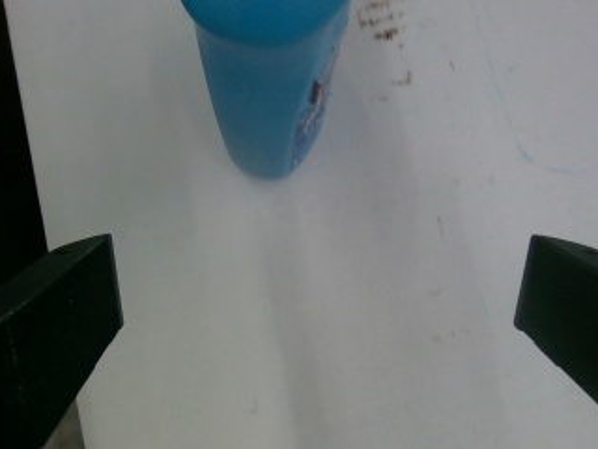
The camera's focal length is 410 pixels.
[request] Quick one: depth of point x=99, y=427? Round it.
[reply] around 9 inches
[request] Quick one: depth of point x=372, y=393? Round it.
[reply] around 10 inches
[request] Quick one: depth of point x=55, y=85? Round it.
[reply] around 10 inches
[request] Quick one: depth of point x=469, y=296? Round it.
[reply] around 10 inches
